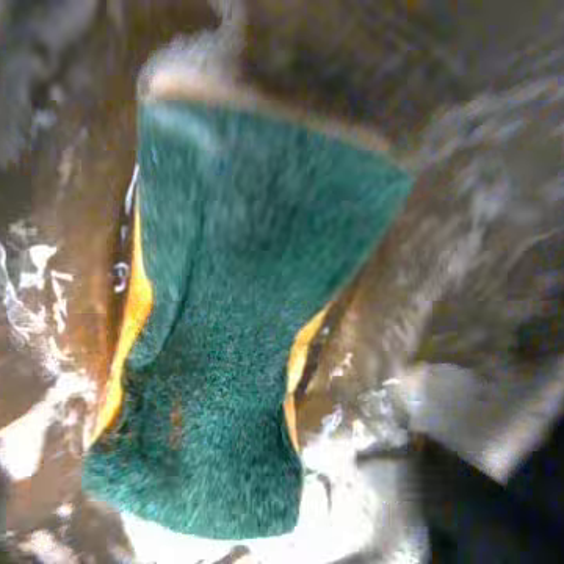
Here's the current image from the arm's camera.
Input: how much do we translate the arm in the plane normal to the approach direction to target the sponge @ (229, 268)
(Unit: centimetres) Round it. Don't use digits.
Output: Right zero centimetres; up three centimetres.
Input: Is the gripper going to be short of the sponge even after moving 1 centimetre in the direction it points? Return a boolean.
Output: True
